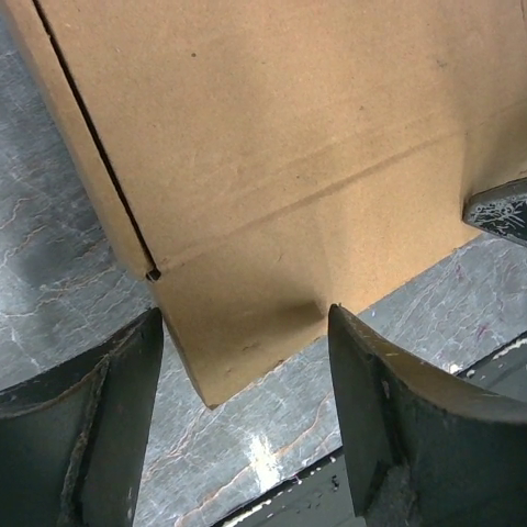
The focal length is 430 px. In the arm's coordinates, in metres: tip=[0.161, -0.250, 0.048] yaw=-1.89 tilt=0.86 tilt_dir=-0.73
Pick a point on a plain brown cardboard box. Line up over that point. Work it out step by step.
Plain brown cardboard box: at (281, 156)
Where the gripper would land: (243, 320)
Offset right in the picture ≈ 0.007 m
Offset up in the picture ≈ 0.055 m
Picture right, in the arm's axes = (cos(yaw), sin(yaw)) = (cos(-1.89), sin(-1.89)) = (-0.314, -0.949)
Picture up, in the arm's axes = (-sin(yaw), cos(yaw)) = (0.949, -0.314)
Move = offset right * picture right + offset up * picture up = 0.007 * (-0.314, -0.949) + 0.055 * (0.949, -0.314) = (0.050, -0.024) m
Target = tip + move = (0.161, -0.250) + (0.050, -0.024) = (0.211, -0.274) m
Distance to move = sqrt(0.050^2 + (-0.024)^2) = 0.055 m
Lined up before the move (within 0.02 m)? 0.055 >= 0.02, so no
